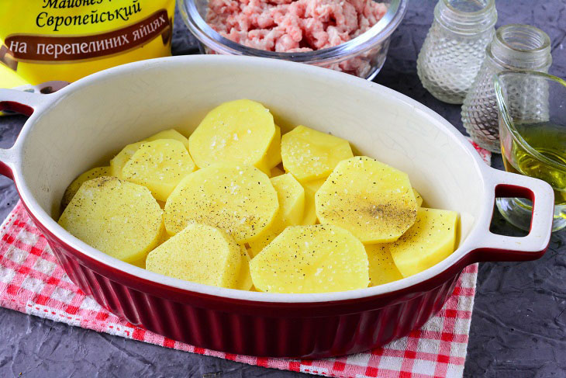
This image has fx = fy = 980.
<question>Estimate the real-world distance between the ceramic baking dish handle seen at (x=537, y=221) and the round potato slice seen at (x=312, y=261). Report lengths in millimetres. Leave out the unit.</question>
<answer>108</answer>
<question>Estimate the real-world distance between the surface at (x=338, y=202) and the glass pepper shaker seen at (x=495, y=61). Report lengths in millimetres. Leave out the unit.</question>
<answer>155</answer>
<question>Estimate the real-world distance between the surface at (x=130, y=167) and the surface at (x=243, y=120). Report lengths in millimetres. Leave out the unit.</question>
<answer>69</answer>
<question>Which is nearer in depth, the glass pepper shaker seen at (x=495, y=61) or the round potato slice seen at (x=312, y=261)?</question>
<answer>round potato slice</answer>
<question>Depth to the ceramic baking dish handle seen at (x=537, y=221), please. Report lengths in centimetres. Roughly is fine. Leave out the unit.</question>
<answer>45</answer>
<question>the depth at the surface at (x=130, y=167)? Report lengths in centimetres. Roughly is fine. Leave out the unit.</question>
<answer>54</answer>
